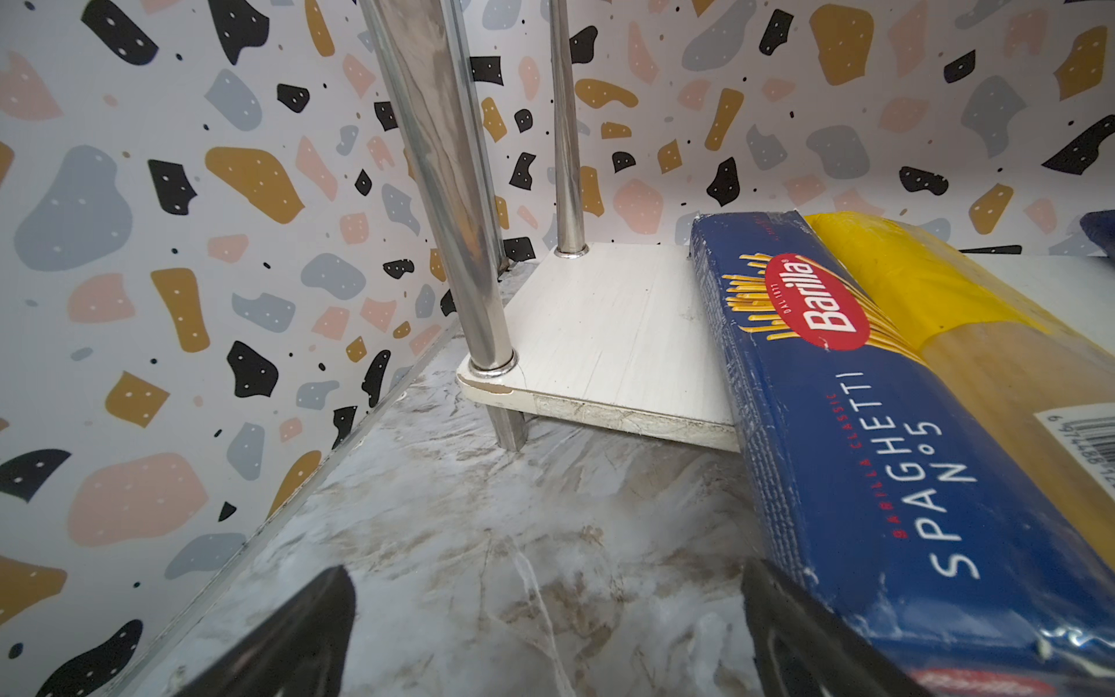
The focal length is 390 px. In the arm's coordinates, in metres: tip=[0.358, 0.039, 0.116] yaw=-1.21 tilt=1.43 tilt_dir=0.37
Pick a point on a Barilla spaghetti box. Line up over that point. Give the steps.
Barilla spaghetti box: at (912, 526)
Going straight down, the gripper lands: below the picture
Gap right in the picture: about 0.094 m
Gap up in the picture: about 0.011 m
Picture right, in the arm's axes = (cos(yaw), sin(yaw)) = (cos(-1.21), sin(-1.21)) = (0.353, -0.936)
Picture up, in the arm's axes = (-sin(yaw), cos(yaw)) = (0.936, 0.353)
Move = gap right * picture right + gap up * picture up = 0.094 * (0.353, -0.936) + 0.011 * (0.936, 0.353) = (0.043, -0.084) m
New position = tip + move = (0.358, 0.039) + (0.043, -0.084) = (0.401, -0.045) m
Length of the move = sqrt(0.043^2 + (-0.084)^2) = 0.094 m
Lined up already (within 0.02 m)? 0.094 >= 0.02, so no
